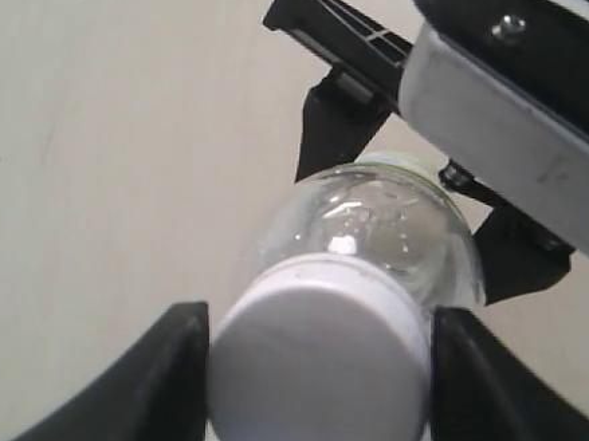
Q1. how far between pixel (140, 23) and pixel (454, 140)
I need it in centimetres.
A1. 33.6 cm

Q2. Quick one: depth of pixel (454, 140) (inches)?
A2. 5.9 in

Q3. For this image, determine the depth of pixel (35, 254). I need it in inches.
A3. 15.5 in

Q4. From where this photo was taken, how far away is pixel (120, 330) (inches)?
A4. 14.3 in

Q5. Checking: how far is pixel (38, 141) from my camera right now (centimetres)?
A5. 42.1 cm

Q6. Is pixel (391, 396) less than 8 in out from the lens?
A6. Yes

